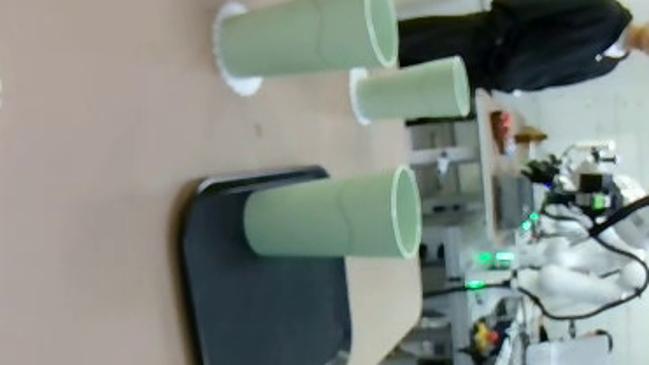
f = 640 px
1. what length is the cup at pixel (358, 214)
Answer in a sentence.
From one end to the other, the cup at pixel (358, 214) is roughly 17.5 centimeters.
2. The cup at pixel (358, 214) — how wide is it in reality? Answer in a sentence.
In reality, the cup at pixel (358, 214) is 7.1 centimeters wide.
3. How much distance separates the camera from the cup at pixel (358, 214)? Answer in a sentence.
The cup at pixel (358, 214) appears at a camera distance of 57.1 centimeters.
